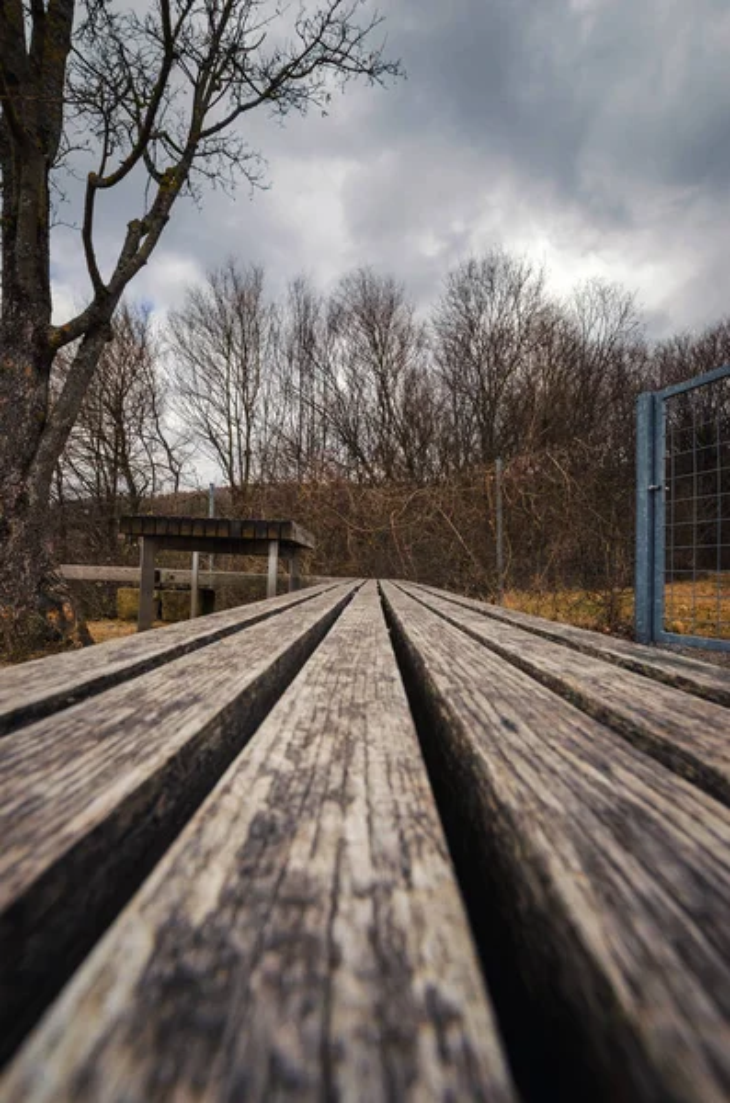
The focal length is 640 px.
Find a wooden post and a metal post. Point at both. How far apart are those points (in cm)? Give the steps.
Wooden post: at (146, 585), depth ≈ 471.1 cm
Metal post: at (644, 519), depth ≈ 344.9 cm
Difference across the image ≈ 315.7 cm
Depth difference = 471.1 − 344.9 = 126.2 cm
Straight-line distance = √(difference across the image² + depth difference²) = √(315.7² + 126.2²) = 340.0 cm
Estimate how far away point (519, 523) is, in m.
6.826
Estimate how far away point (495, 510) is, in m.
7.034
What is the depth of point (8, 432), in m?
3.582
